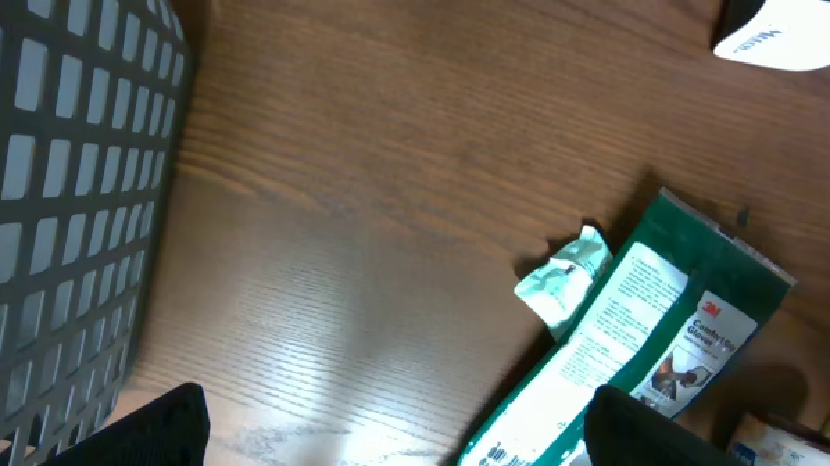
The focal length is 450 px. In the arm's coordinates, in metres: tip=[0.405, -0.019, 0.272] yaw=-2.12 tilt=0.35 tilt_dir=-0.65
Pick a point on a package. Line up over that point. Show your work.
Package: pixel (551, 290)
Going straight down, the gripper lands at: (377, 253)
Error right in the picture ≈ 0.137 m
Error up in the picture ≈ -0.026 m
Picture right, in the arm's axes = (cos(yaw), sin(yaw)) = (cos(-2.12), sin(-2.12)) = (-0.522, -0.853)
Picture up, in the arm's axes = (-sin(yaw), cos(yaw)) = (0.853, -0.522)
Move = error right × picture right + error up × picture up = 0.137 × (-0.522, -0.853) + (-0.026) × (0.853, -0.522) = (-0.094, -0.103) m
Goal = tip + move = (0.405, -0.019) + (-0.094, -0.103) = (0.311, -0.122) m
Distance to move = √((-0.094)² + (-0.103)²) = 0.139 m
Lined up already (within 0.02 m)? 0.139 ≥ 0.02, so no
